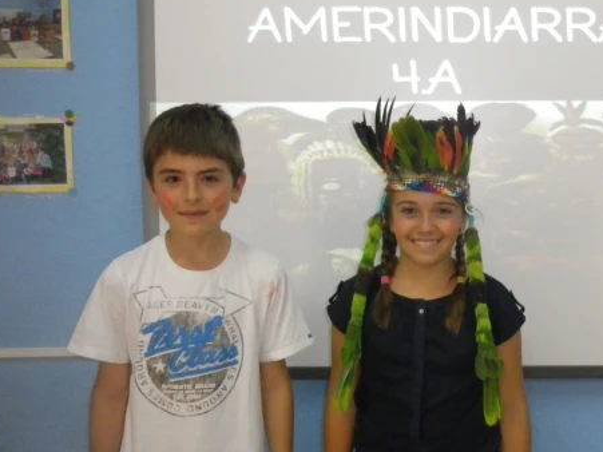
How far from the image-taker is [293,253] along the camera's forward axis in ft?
5.48

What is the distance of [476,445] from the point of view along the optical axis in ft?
4.32

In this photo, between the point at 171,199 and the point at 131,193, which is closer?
the point at 171,199

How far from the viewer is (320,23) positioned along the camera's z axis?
63.1 inches

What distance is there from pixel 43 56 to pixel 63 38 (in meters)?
0.07

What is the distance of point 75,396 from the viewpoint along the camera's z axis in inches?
69.9

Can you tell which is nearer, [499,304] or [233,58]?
[499,304]

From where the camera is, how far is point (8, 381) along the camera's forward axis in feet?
5.86

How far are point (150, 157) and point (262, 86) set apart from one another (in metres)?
0.43

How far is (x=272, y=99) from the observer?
1629mm

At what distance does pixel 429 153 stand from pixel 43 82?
1002 millimetres

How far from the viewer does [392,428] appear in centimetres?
132

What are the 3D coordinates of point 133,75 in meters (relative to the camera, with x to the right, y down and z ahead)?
(-0.41, -0.37, 1.68)

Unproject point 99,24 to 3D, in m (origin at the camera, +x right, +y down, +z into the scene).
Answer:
(-0.49, -0.49, 1.68)

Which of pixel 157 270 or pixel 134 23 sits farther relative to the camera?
pixel 134 23

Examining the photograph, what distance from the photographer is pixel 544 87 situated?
158 cm

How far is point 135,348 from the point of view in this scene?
1322 millimetres

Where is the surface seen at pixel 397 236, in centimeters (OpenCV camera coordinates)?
(19, 2, 131)

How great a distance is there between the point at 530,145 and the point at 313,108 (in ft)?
1.78

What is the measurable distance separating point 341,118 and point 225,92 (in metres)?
0.29

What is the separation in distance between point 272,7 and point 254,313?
755mm
